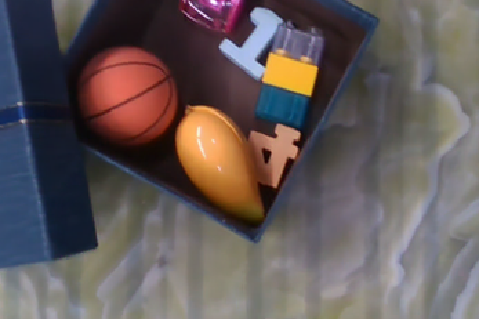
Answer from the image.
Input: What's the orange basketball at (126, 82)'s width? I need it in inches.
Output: 2.2 inches.
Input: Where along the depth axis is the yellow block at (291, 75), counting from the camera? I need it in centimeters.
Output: 39.4 centimeters.
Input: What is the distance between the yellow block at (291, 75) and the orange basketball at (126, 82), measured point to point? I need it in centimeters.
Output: 10.2 centimeters.
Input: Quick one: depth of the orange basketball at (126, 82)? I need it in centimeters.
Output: 36.1 centimeters.
